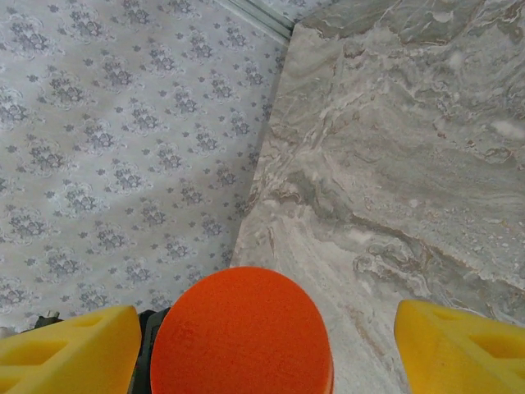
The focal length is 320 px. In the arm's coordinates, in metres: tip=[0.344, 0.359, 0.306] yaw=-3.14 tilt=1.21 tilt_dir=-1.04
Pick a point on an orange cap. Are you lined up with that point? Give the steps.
Orange cap: pixel (244, 332)
Spot straight below the gripper: (267, 318)
Gap right in the image ≈ -0.003 m
Gap up in the image ≈ -0.004 m
Image right, in the arm's axes = (cos(yaw), sin(yaw)) = (cos(-3.14), sin(-3.14)) = (-1.000, -0.002)
Image up, in the arm's axes = (-sin(yaw), cos(yaw)) = (0.002, -1.000)
Move = gap right · image right + gap up · image up = -0.003 · (-1.000, -0.002) + (-0.004) · (0.002, -1.000) = (0.003, 0.004) m
Target = tip + move = (0.344, 0.359) + (0.003, 0.004) = (0.347, 0.363) m
Length of the move = √(0.003² + 0.004²) = 0.005 m
Lined up (within 0.02 m)? 0.005 < 0.02, so yes
